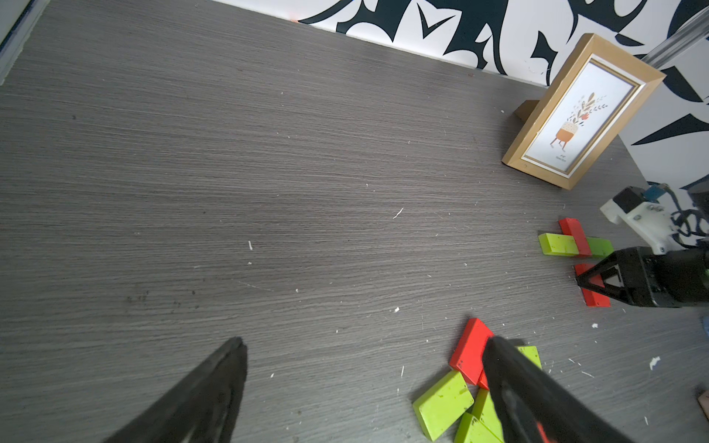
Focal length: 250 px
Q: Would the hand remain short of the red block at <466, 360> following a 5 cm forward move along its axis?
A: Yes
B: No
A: A
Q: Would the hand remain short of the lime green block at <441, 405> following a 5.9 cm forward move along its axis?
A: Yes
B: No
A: A
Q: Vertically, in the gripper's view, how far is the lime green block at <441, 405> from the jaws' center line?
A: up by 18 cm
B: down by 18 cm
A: B
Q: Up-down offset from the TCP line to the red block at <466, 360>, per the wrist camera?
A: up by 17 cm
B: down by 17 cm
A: B
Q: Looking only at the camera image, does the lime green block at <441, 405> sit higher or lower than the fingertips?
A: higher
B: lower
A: B
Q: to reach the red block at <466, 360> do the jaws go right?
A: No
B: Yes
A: B
